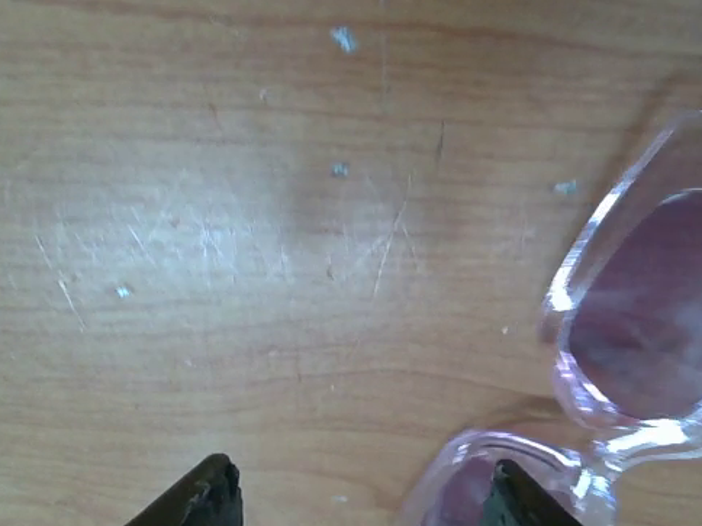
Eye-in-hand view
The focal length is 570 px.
Given 200mm, is the point at (656, 362) nearer the camera than that? Answer: Yes
Given 80mm, is the point at (293, 215) nearer the camera than that? Answer: No
Given 300mm, is the point at (460, 506) nearer the camera than that? Answer: Yes
